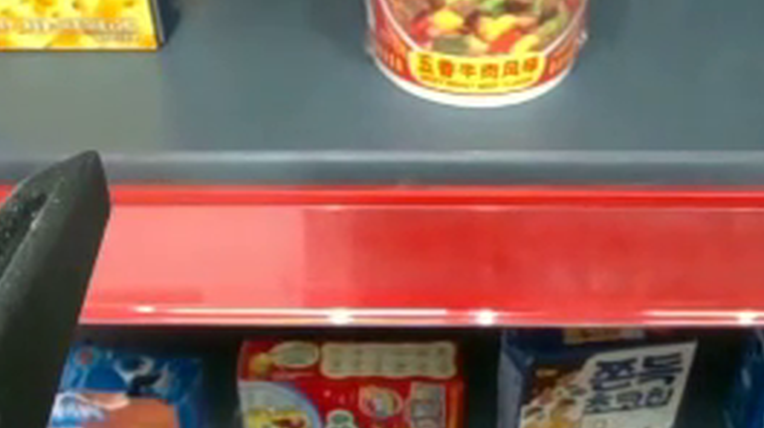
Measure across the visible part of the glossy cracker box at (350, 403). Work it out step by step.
Actual span: about 14.7 cm
Edges: (241, 401), (460, 406)
Span in pixels = sqrt((460 - 241)^2 + (406 - 401)^2) = 219 px
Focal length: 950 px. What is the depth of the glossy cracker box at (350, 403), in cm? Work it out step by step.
Distance from the camera = focal length * actual span / span in pixels = 950 * 14.7 / 219 = 63.8 cm
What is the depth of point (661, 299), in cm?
27.3
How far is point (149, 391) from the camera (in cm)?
60.3
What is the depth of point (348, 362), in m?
0.625
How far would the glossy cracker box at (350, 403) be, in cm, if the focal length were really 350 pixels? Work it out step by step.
Distance from the camera = focal length * actual span / span in pixels = 350 * 14.7 / 219 = 23.5 cm
